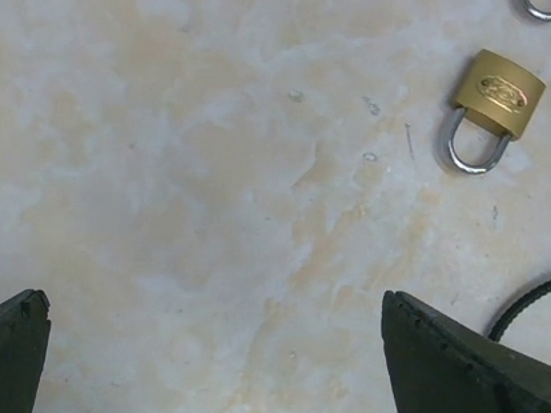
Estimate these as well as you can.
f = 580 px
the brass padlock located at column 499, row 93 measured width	3.7 cm.
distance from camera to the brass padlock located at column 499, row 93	27.5 cm.
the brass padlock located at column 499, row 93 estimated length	5.7 cm.
